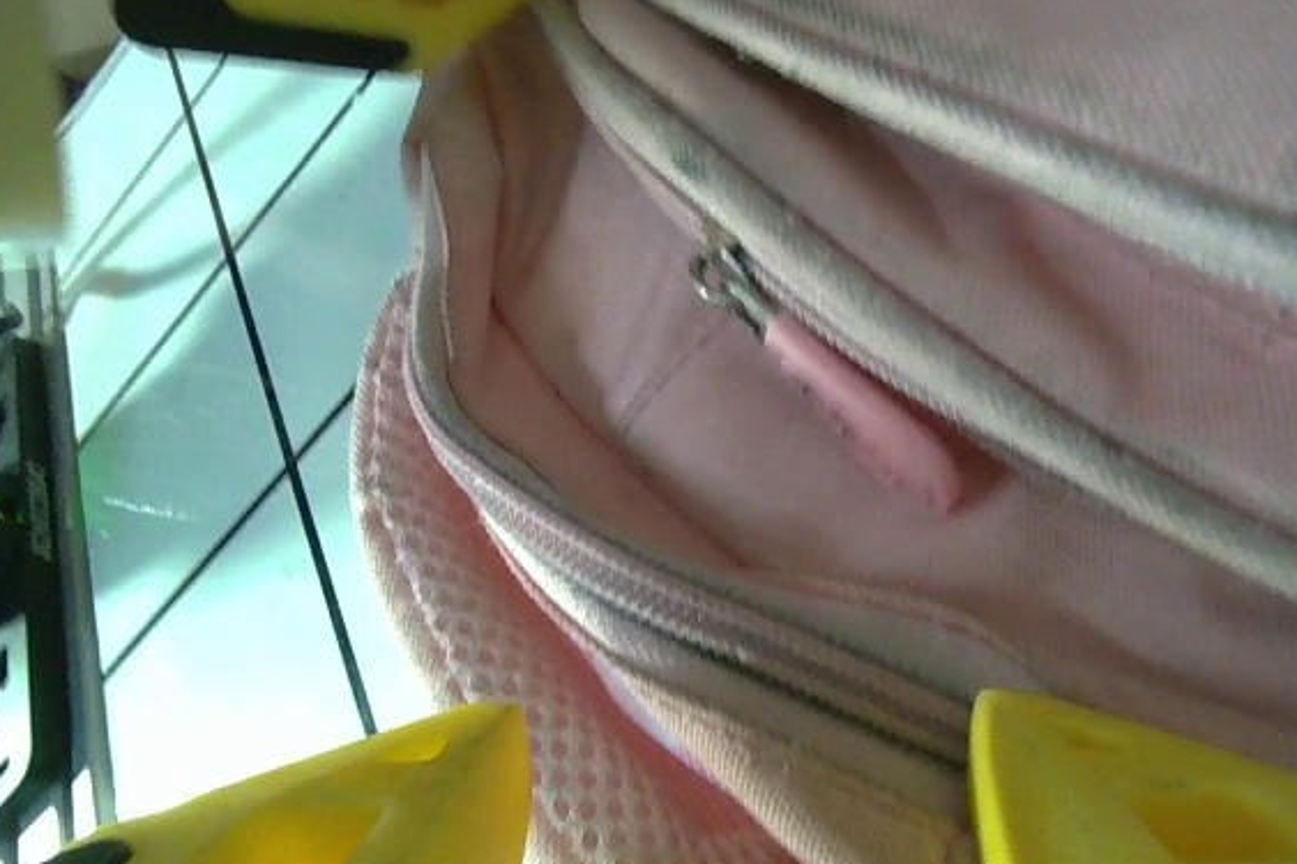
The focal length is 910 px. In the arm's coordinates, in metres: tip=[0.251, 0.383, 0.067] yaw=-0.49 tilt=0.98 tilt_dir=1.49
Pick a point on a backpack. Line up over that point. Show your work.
Backpack: pixel (749, 611)
Where the gripper would land: (797, 750)
Gap right in the picture ≈ -0.004 m
Gap up in the picture ≈ 0.016 m
Picture right, in the arm's axes = (cos(yaw), sin(yaw)) = (cos(-0.49), sin(-0.49)) = (0.882, -0.471)
Picture up, in the arm's axes = (-sin(yaw), cos(yaw)) = (0.471, 0.882)
Move = gap right × picture right + gap up × picture up = -0.004 × (0.882, -0.471) + 0.016 × (0.471, 0.882) = (0.004, 0.016) m
Goal = tip + move = (0.251, 0.383) + (0.004, 0.016) = (0.255, 0.399) m
Length of the move = √(0.004² + 0.016²) = 0.016 m
Lined up before the move (within 0.02 m)? 0.016 < 0.02, so yes
